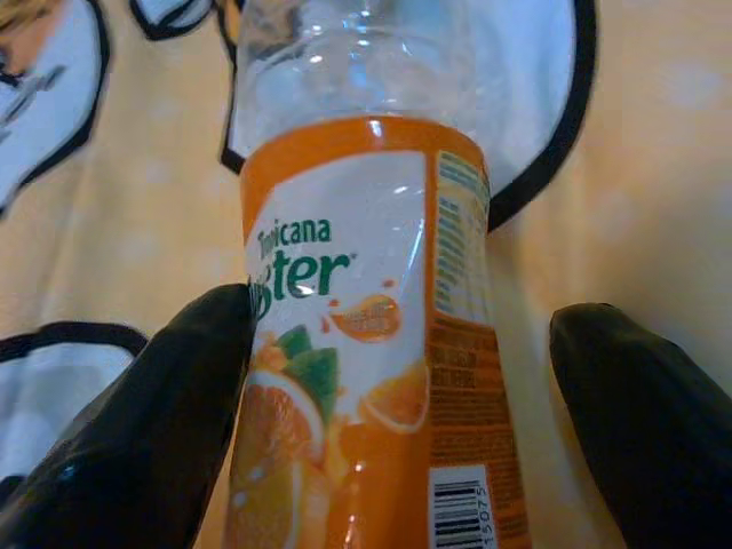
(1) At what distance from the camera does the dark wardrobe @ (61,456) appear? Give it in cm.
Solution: I can't find the dark wardrobe in this picture.
(2) Distance of the empty juice bottle @ (366,344) from the lens? Give it in cm.
Solution: About 7 cm from the camera.
